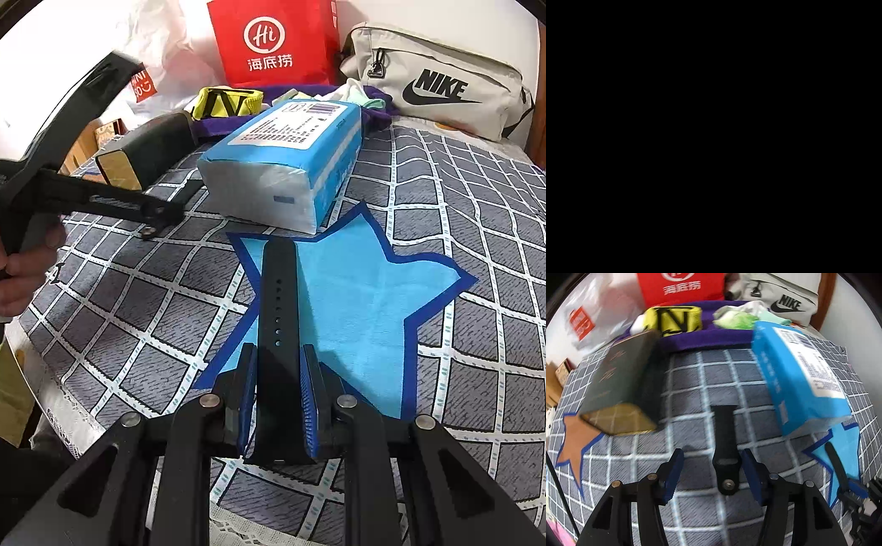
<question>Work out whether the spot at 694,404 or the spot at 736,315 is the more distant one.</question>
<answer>spot at 736,315</answer>
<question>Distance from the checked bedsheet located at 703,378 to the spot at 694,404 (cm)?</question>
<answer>3.9</answer>
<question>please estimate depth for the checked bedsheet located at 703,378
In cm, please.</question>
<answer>16.0</answer>
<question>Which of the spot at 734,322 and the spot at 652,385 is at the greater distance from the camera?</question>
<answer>spot at 734,322</answer>
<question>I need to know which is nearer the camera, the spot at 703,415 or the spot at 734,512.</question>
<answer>spot at 734,512</answer>
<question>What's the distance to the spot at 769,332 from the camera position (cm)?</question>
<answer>12.2</answer>
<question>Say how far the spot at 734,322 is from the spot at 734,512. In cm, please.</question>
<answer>27.3</answer>
